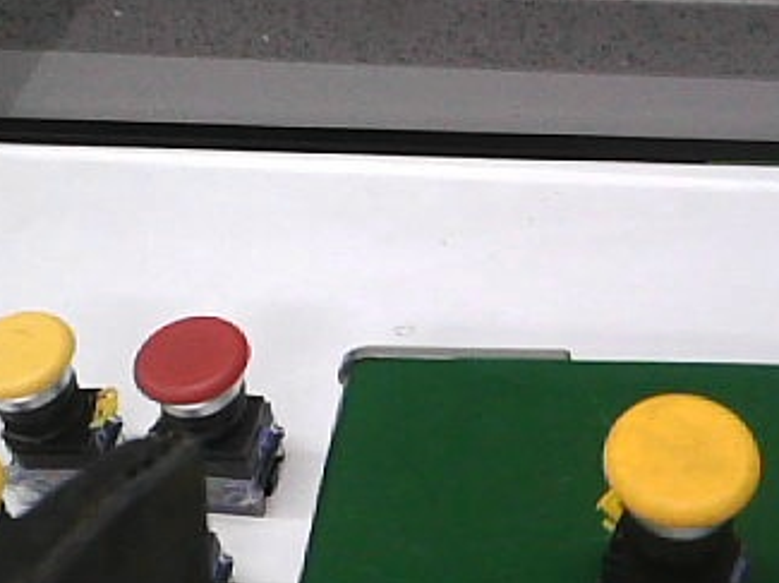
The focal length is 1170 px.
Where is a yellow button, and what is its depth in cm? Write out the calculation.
Location: (679, 457)
Opposite edges: (605, 460), (761, 460)
Apparent size = 761 - 605 = 156 px
Real size ~ 3.9 cm
Depth = focal length * real size / apparent size = 1170 * 3.9 / 156 = 29.2 cm
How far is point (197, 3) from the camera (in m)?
0.539
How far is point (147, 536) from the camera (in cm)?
9.4
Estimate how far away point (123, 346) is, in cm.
50.1
